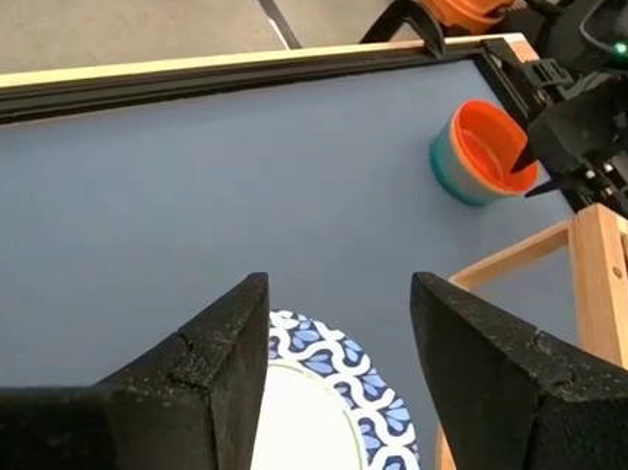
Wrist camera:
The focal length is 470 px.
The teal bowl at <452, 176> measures 0.112 m across.
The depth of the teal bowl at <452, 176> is 0.528 m.
